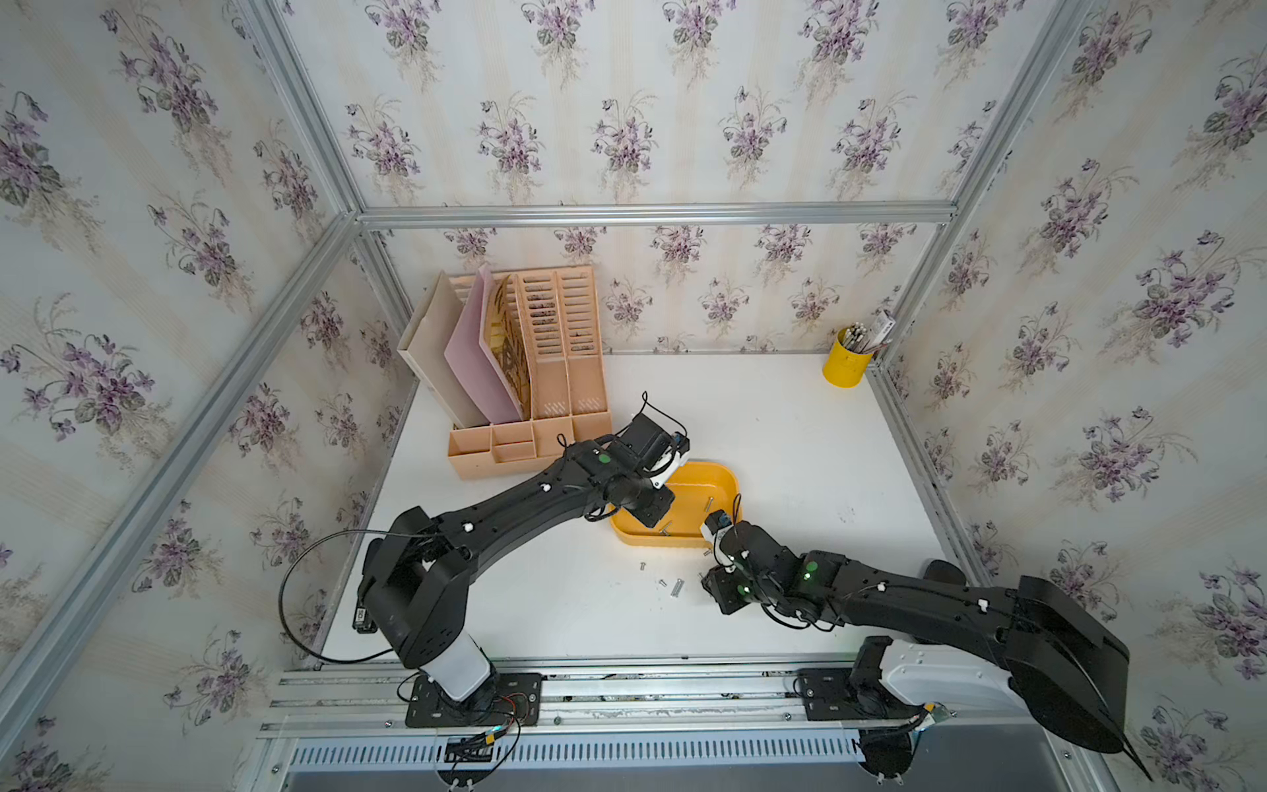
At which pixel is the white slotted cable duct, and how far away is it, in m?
(300, 760), 0.701 m
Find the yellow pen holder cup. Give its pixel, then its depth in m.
(844, 366), 1.115 m
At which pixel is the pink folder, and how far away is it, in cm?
(495, 403), 97.4 cm
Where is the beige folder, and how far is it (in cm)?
(426, 342), 84.8 cm
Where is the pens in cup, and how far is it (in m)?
(869, 340), 1.093 m
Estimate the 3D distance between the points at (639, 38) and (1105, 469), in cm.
97.9
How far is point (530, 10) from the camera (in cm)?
74.3
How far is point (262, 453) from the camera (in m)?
0.74
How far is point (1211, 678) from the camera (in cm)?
58.9
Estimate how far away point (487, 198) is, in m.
0.97
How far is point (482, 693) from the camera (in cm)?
64.4
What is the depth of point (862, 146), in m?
0.91
